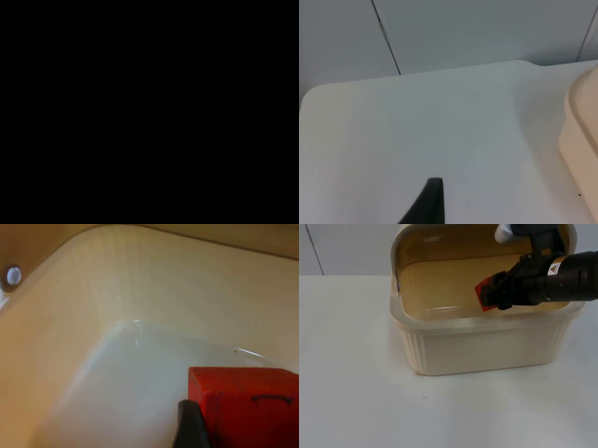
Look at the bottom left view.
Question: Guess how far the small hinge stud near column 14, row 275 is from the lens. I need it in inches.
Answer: Approximately 8.0 inches.

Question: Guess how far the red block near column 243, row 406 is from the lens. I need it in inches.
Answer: Approximately 4.1 inches.

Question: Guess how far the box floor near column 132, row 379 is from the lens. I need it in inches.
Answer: Approximately 12.3 inches.

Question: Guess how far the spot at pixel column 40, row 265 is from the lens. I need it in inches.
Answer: Approximately 8.9 inches.

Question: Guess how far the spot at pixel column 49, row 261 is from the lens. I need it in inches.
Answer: Approximately 9.3 inches.

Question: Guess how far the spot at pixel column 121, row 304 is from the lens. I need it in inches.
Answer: Approximately 13.6 inches.

